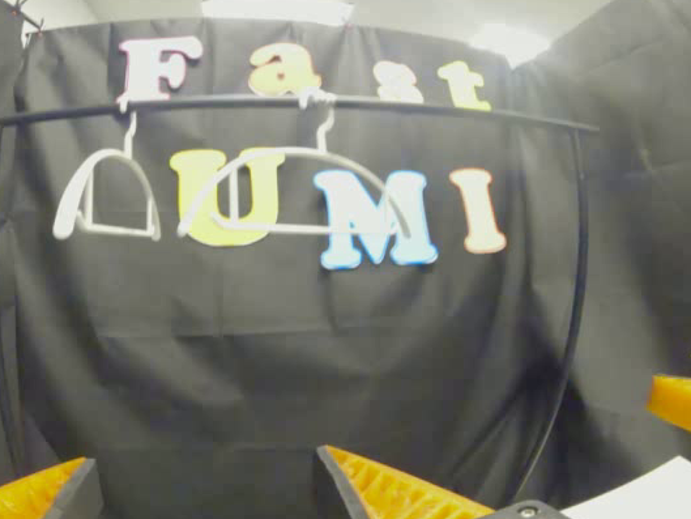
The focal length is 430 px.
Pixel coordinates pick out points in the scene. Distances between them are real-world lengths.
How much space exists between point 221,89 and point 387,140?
54.7 centimetres

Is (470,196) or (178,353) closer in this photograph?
(178,353)

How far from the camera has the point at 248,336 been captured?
0.997 m

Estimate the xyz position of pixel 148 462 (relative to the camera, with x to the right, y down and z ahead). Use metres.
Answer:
(-0.476, 0.635, 0.911)

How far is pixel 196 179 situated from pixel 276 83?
1.501 ft

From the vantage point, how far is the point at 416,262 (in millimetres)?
1136

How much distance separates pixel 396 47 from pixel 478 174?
1.765 feet

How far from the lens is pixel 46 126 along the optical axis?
3.082 ft

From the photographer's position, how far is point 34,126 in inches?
36.50

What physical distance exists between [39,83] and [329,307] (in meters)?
1.239

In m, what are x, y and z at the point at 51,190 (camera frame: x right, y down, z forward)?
(-0.790, -0.224, 0.920)

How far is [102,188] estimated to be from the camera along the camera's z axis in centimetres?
101.6

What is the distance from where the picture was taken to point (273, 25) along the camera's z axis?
1.235m

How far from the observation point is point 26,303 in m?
0.866

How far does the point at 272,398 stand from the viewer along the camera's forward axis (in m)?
0.997

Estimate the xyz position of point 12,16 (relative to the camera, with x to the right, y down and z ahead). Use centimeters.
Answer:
(-110.6, -106.2, 91.4)

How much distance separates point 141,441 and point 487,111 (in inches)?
44.57

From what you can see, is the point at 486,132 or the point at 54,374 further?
the point at 486,132

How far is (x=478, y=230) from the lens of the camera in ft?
3.920

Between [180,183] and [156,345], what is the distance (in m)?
0.516
